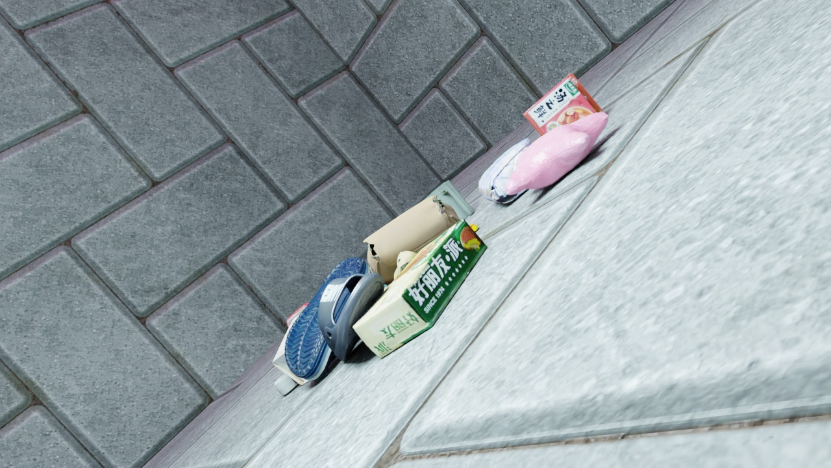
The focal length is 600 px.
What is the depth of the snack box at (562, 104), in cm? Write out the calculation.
Opposite edges: (537, 131), (587, 91)
True span across the line of sight ≈ 12.5 cm
Span in the image = sqrt((587 - 537)^2 + (131 - 91)^2) = 64 px
Distance = focal length * true span / span in the image = 600 * 12.5 / 64 = 117.2 cm
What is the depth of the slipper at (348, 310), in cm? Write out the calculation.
Opposite edges: (378, 273), (336, 357)
True span across the line of sight ≈ 14.7 cm
Span in the image = sqrt((378 - 336)^2 + (357 - 273)^2) = 94 px
Distance = focal length * true span / span in the image = 600 * 14.7 / 94 = 93.8 cm
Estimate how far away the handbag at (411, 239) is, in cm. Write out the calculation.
Opposite edges: (371, 270), (445, 204)
True span across the line of sight ≈ 19.7 cm
Span in the image = sqrt((445 - 371)^2 + (270 - 204)^2) = 99 px
Distance = focal length * true span / span in the image = 600 * 19.7 / 99 = 119.4 cm
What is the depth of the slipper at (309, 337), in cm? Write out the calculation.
Opposite edges: (351, 257), (299, 377)
True span across the line of sight ≈ 24.4 cm
Span in the image = sqrt((351 - 299)^2 + (377 - 257)^2) = 131 px
Distance = focal length * true span / span in the image = 600 * 24.4 / 131 = 111.8 cm
